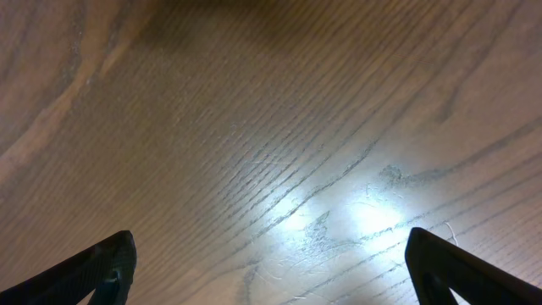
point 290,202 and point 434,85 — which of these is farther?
point 290,202

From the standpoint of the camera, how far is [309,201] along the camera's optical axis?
8.09 inches

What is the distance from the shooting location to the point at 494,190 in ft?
0.64

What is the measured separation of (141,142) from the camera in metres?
0.20

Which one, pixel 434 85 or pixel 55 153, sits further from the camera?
pixel 55 153

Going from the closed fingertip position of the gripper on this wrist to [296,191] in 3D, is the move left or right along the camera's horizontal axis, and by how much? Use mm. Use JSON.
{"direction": "right", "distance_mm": 21}

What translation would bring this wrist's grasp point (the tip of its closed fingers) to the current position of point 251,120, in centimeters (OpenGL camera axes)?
(-1.1, 5.6, -9.4)

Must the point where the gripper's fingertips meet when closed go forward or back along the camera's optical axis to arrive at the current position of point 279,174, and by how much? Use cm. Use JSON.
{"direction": "forward", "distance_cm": 10.5}

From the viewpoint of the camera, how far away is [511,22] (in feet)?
0.53

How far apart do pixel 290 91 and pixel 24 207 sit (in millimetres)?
232

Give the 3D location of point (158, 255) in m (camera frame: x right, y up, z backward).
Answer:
(-0.092, -0.087, -0.229)

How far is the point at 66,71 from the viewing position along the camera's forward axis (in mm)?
186

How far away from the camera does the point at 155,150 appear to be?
20.0 cm

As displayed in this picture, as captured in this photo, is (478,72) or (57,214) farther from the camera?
(57,214)

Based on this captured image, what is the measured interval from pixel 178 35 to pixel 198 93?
38 mm

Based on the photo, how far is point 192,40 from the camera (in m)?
0.17

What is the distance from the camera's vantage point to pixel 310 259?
8.74 inches

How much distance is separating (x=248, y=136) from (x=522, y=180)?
7.70 inches

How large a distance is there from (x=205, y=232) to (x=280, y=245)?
0.200 ft

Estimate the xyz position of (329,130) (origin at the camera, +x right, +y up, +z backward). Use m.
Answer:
(0.041, 0.014, -0.188)

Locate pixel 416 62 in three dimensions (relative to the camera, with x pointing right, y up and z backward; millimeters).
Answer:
(93, 56, -172)

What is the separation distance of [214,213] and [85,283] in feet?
0.46

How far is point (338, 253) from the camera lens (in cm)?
21.9

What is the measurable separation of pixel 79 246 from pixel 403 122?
274 mm

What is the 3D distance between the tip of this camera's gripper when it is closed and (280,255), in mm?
137
